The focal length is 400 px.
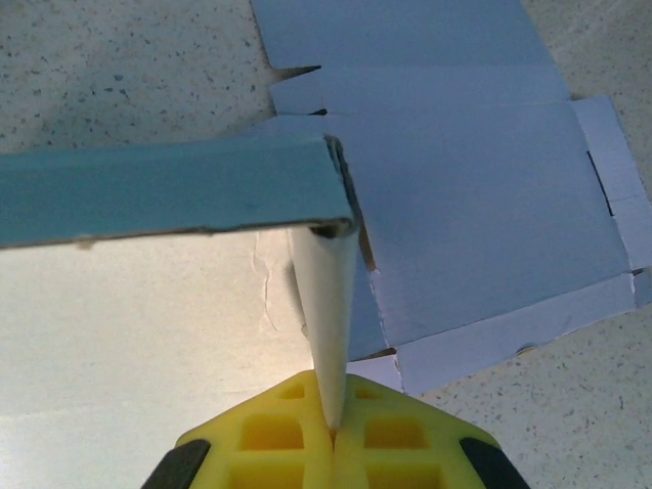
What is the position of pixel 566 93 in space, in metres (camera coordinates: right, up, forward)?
(0.179, 0.112, 0.295)

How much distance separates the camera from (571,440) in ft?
0.758

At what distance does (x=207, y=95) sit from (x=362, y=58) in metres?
0.095

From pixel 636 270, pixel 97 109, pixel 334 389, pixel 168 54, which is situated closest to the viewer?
pixel 334 389

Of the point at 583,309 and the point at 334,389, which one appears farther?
the point at 583,309

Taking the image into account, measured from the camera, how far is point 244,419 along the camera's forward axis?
70mm

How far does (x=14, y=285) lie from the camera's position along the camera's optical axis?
0.473ft

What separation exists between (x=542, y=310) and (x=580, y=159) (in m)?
0.123

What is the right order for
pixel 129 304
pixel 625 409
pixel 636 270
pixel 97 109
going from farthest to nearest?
pixel 636 270 → pixel 625 409 → pixel 97 109 → pixel 129 304

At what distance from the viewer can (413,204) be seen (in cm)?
22.6

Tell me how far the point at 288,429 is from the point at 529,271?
0.218 meters

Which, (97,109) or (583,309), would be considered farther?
(583,309)

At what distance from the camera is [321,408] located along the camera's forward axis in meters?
0.073

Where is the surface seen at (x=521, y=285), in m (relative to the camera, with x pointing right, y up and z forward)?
(0.118, -0.025, 0.239)

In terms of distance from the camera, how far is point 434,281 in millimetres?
219

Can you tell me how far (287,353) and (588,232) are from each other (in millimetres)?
234

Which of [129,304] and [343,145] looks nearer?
[129,304]

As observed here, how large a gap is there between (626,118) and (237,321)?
37.3 centimetres

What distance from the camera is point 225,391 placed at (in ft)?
0.526

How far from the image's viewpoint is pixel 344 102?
0.228 metres

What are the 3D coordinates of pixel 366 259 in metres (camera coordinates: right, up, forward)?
(0.021, -0.008, 0.209)

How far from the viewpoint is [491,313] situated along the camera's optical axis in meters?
0.227

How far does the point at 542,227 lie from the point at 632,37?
272 mm
